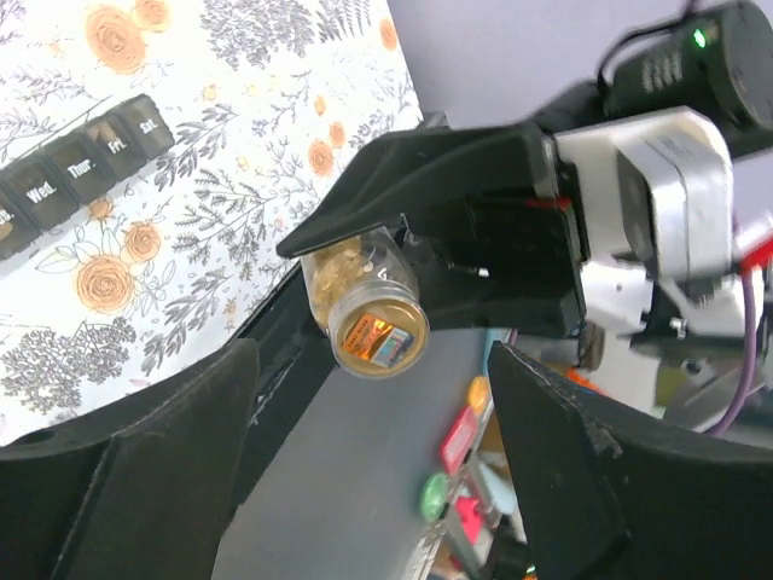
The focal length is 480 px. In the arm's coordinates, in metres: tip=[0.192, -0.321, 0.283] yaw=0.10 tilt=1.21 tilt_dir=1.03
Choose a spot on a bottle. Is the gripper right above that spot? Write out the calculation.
Bottle: at (360, 280)
Where the gripper would land: (19, 314)
Error right in the image ≈ 0.037 m
Error up in the image ≈ 0.021 m
Image right, in the arm's axes = (cos(yaw), sin(yaw)) = (cos(0.10), sin(0.10)) = (0.995, 0.100)
Image up, in the arm's axes = (-sin(yaw), cos(yaw)) = (-0.100, 0.995)
Move = error right × image right + error up × image up = 0.037 × (0.995, 0.100) + 0.021 × (-0.100, 0.995) = (0.035, 0.025) m
New position = tip + move = (0.192, -0.321) + (0.035, 0.025) = (0.227, -0.296) m
Length of the move = √(0.035² + 0.025²) = 0.043 m
Lined up (within 0.02 m)? 0.043 ≥ 0.02, so no
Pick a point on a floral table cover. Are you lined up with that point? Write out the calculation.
Floral table cover: at (269, 91)
Where the gripper would land: (19, 314)
Error right in the image ≈ 0.201 m
Error up in the image ≈ 0.199 m
Image right, in the arm's axes = (cos(yaw), sin(yaw)) = (cos(0.10), sin(0.10)) = (0.995, 0.100)
Image up, in the arm's axes = (-sin(yaw), cos(yaw)) = (-0.100, 0.995)
Move = error right × image right + error up × image up = 0.201 × (0.995, 0.100) + 0.199 × (-0.100, 0.995) = (0.180, 0.218) m
New position = tip + move = (0.192, -0.321) + (0.180, 0.218) = (0.372, -0.103) m
Length of the move = √(0.180² + 0.218²) = 0.283 m
Lined up (within 0.02 m)? 0.283 ≥ 0.02, so no
